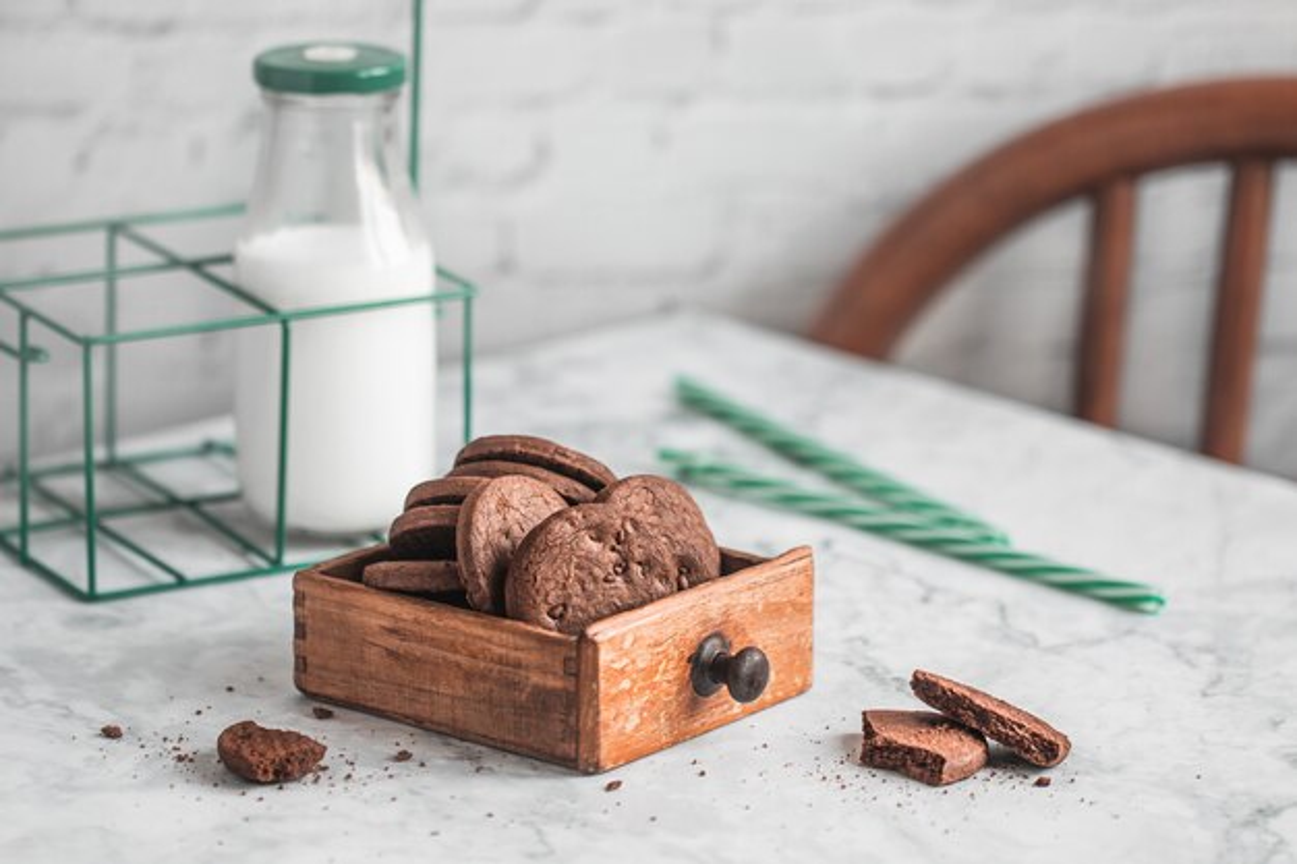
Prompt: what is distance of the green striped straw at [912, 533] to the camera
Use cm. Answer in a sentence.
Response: From where the picture was taken, the green striped straw at [912, 533] is about 102.5cm away.

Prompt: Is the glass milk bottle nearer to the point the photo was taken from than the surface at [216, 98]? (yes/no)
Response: Yes

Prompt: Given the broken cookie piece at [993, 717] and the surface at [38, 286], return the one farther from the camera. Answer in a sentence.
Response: Of the broken cookie piece at [993, 717] and the surface at [38, 286], the camera is farther from the surface at [38, 286].

